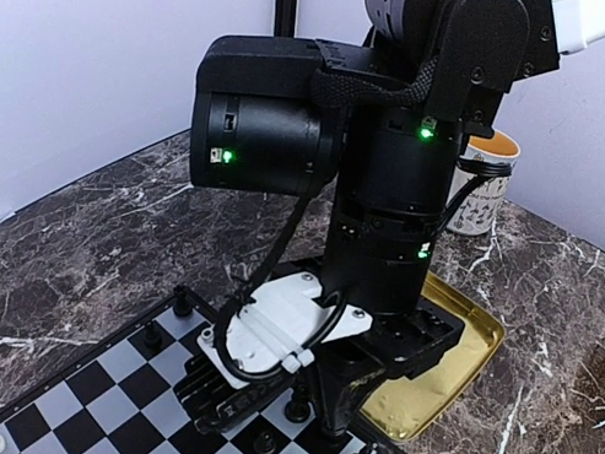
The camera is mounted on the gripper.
How far is the spot at (52, 152) from me, looking through this camera, in millimetres?
508
What's the camera depth reading for the spot at (600, 115), in millimetres?
503
For this image, determine the depth of the spot at (111, 430). Use millimetres.
256
Is the spot at (578, 355) more remote from the camera than the spot at (599, 68)? Return a boolean.
False
What depth would a depth sensor at the camera report for the spot at (376, 39), in millimetres?
189
camera to the spot at (470, 217) distance pls
Use millimetres.
486
